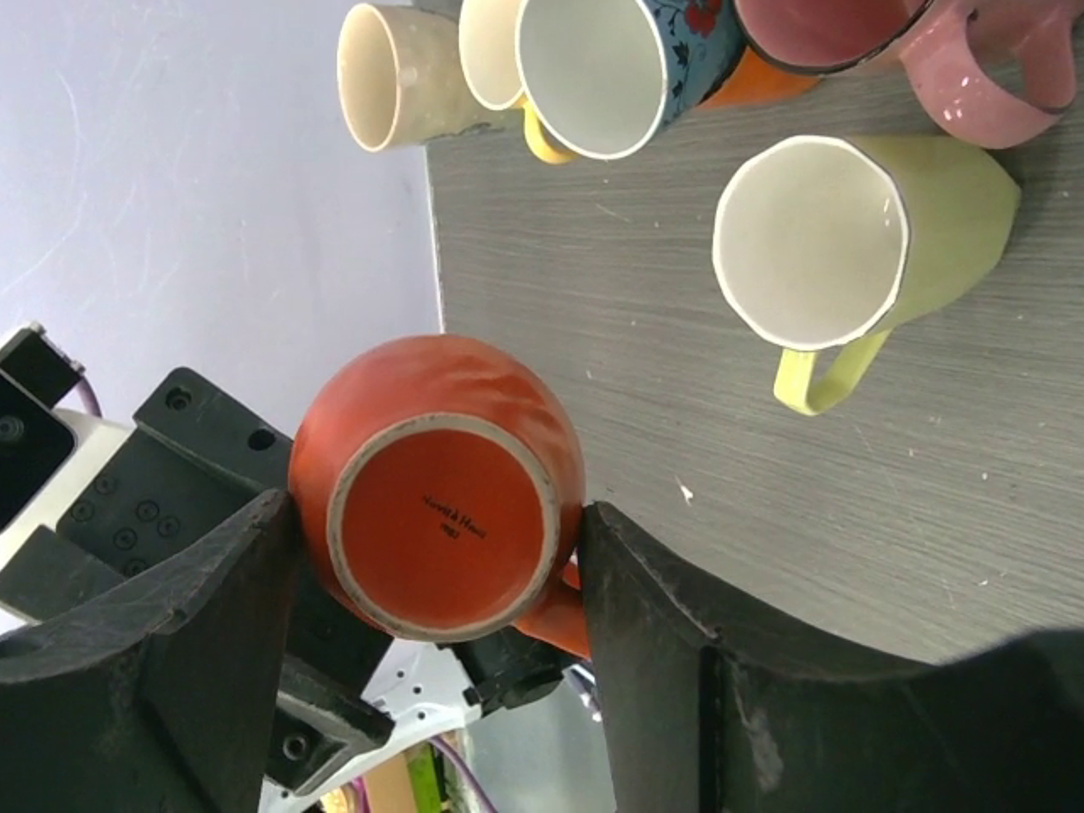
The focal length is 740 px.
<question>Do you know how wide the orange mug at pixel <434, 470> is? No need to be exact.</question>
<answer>52 millimetres</answer>
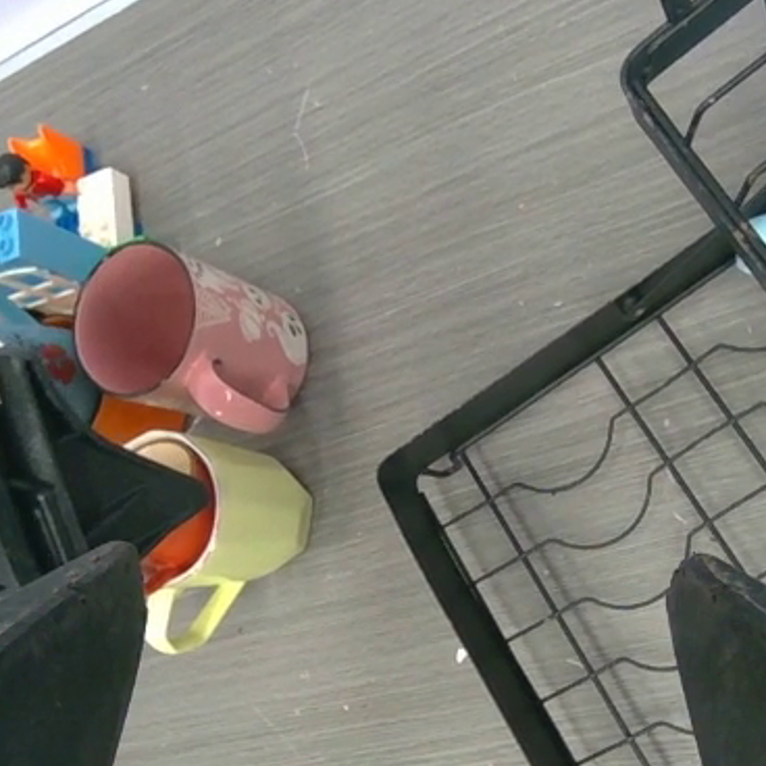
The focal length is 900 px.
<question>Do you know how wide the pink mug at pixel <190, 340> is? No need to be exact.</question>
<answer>78 millimetres</answer>
